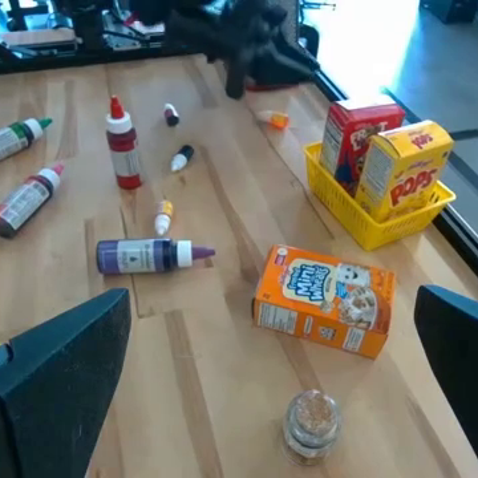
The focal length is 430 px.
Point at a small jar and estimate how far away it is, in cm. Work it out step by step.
Position in the image: (312, 418)
Opposite edges: (283, 427), (340, 427)
Span in pixels = 340 − 283 = 57 px
True span ≈ 4.1 cm
Depth = focal length × true span / span in pixels = 430 × 4.1 / 57 = 30.9 cm
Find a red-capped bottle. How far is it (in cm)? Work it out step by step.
Position in the image: (120, 126)
Opposite edges: (115, 95), (130, 188)
Span in pixels = √((130 − 115)² + (188 − 95)²) = 94 px
True span ≈ 11.5 cm
Depth = focal length × true span / span in pixels = 430 × 11.5 / 94 = 52.6 cm
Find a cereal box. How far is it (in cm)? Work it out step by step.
Position in the image: (323, 298)
Opposite edges: (261, 281), (390, 317)
Span in pixels = √((390 − 261)² + (317 − 281)²) = 134 px
True span ≈ 11.9 cm
Depth = focal length × true span / span in pixels = 430 × 11.9 / 134 = 38.2 cm
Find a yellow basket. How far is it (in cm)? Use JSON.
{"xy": [373, 233], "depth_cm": 45.9}
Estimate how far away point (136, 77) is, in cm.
75.9
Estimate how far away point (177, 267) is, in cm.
46.5
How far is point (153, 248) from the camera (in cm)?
43.9
